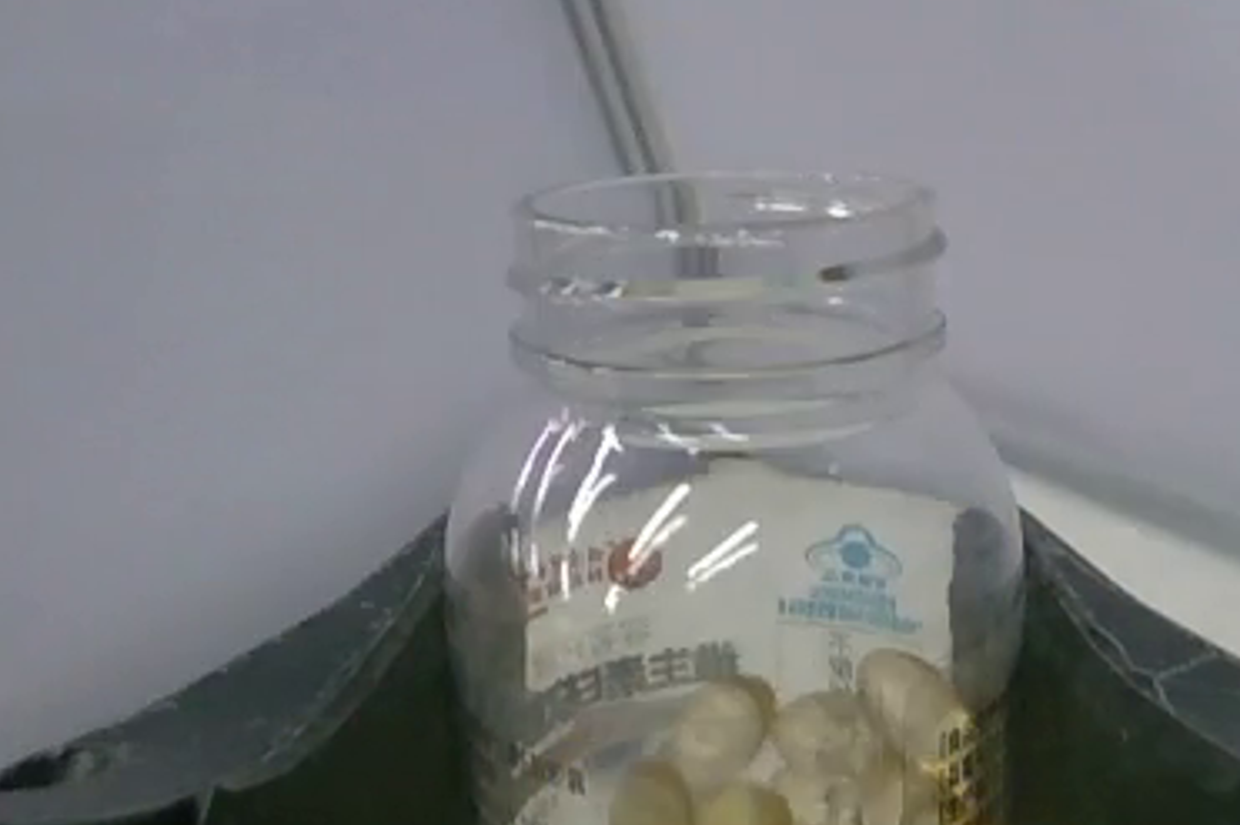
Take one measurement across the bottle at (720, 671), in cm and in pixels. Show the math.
Actual span ≈ 4.6 cm
Opposite edges: (456, 671), (1011, 671)
Apparent span = 1011 - 456 = 555 px
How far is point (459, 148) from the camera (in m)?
0.946
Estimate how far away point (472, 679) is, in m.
0.107
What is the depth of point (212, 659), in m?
0.926
